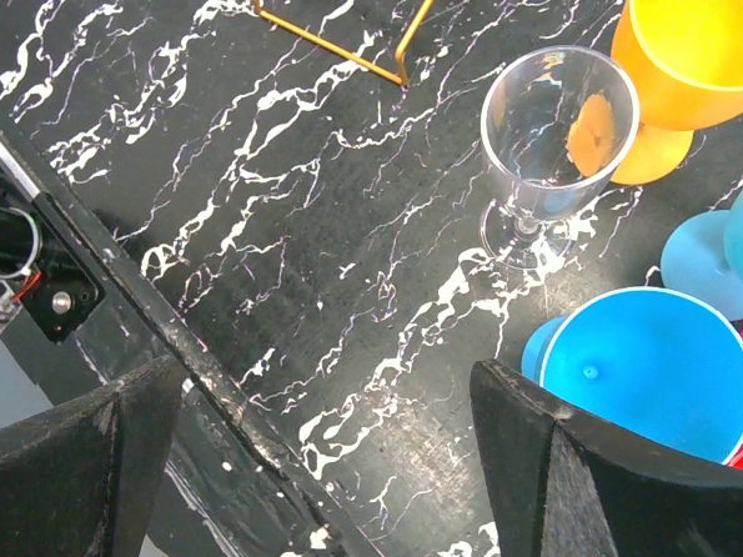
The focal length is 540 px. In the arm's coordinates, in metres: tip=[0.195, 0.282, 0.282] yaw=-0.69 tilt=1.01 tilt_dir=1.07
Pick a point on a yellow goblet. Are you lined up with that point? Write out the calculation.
Yellow goblet: pixel (709, 53)
Where the gripper would land, going straight down: (438, 366)
Offset right in the picture: about 0.163 m
Offset up in the picture: about 0.168 m
Picture right, in the arm's axes = (cos(yaw), sin(yaw)) = (cos(-0.69), sin(-0.69)) = (0.771, -0.637)
Picture up, in the arm's axes = (-sin(yaw), cos(yaw)) = (0.637, 0.771)
Move = offset right * picture right + offset up * picture up = 0.163 * (0.771, -0.637) + 0.168 * (0.637, 0.771) = (0.233, 0.026) m
New position = tip + move = (0.195, 0.282) + (0.233, 0.026) = (0.428, 0.308) m
Distance to move = sqrt(0.233^2 + 0.026^2) = 0.234 m
Lined up (within 0.02 m)? 0.234 >= 0.02, so no
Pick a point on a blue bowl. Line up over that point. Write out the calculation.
Blue bowl: pixel (647, 361)
Where the gripper would land, going straight down: (438, 366)
Offset right in the picture: about 0.122 m
Offset up in the picture: about 0.001 m
Picture right, in the arm's axes = (cos(yaw), sin(yaw)) = (cos(-0.69), sin(-0.69)) = (0.771, -0.637)
Picture up, in the arm's axes = (-sin(yaw), cos(yaw)) = (0.637, 0.771)
Move = offset right * picture right + offset up * picture up = 0.122 * (0.771, -0.637) + 0.001 * (0.637, 0.771) = (0.095, -0.077) m
New position = tip + move = (0.195, 0.282) + (0.095, -0.077) = (0.290, 0.205) m
Distance to move = sqrt(0.095^2 + (-0.077)^2) = 0.122 m
Lined up before the move (within 0.02 m)? 0.122 >= 0.02, so no
